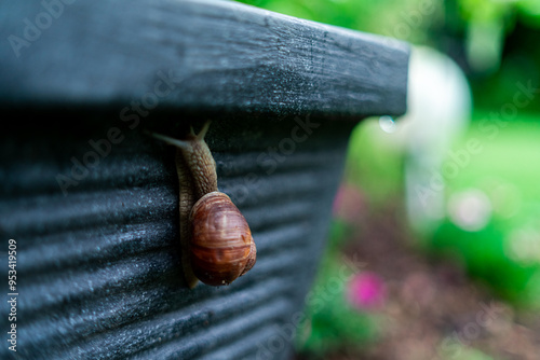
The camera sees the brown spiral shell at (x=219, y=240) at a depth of 26 centimeters.
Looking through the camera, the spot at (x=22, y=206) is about 23 centimeters away.
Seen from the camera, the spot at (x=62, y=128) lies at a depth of 23 centimeters.
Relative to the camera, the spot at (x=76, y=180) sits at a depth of 24 centimeters.
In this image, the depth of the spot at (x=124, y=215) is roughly 25 centimeters.
